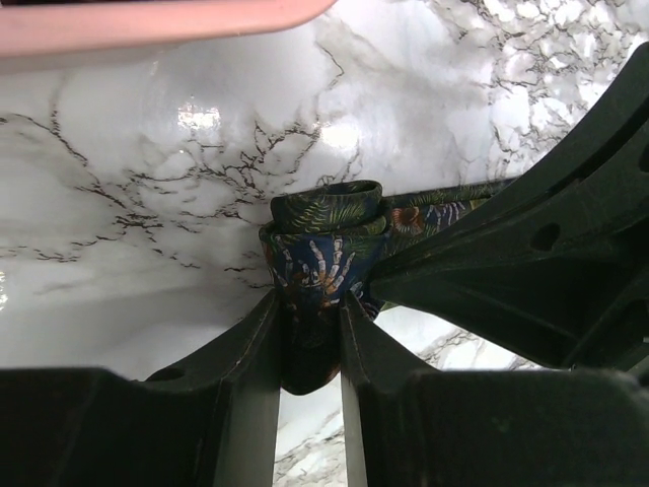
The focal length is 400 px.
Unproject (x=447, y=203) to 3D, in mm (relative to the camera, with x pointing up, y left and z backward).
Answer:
(25, -66, -217)

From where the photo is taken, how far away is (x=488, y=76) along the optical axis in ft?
0.746

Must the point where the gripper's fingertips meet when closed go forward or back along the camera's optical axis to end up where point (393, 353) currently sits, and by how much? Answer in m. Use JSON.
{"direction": "back", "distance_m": 0.064}

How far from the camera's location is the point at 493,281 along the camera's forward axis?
142 millimetres

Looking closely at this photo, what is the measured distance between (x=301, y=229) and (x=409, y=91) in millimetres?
108

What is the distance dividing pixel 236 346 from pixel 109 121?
8.8 centimetres

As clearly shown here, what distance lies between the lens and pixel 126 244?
136 mm

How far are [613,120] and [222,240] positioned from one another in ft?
0.433

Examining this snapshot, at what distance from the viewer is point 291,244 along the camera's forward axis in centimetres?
12.4

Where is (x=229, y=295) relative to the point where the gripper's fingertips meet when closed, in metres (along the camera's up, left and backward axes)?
(-0.001, 0.034, -0.014)

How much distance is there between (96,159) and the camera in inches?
4.98

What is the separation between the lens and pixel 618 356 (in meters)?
0.117

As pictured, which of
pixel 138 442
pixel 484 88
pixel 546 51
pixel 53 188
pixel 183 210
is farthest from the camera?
pixel 546 51

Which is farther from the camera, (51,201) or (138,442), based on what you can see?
(51,201)

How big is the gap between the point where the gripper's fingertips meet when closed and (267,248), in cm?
3.0

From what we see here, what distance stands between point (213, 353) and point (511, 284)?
0.105 m

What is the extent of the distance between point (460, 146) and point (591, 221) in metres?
0.137

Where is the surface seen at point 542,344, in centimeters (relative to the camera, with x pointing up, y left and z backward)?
(-3.6, -8.0, -14.6)

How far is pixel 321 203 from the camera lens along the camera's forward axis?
0.130 metres

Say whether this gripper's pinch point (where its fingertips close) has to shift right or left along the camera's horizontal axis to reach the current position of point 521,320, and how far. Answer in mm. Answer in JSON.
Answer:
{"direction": "right", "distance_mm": 78}

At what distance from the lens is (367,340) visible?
9.4cm

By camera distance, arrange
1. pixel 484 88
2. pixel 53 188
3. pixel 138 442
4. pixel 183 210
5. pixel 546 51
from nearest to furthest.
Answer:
pixel 138 442, pixel 53 188, pixel 183 210, pixel 484 88, pixel 546 51

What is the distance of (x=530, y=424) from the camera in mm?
30

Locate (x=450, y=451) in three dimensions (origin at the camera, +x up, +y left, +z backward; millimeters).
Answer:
(-16, -10, -31)

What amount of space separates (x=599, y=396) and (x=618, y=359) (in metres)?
0.109

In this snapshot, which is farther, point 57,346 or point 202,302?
point 202,302

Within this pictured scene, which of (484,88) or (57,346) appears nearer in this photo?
(57,346)
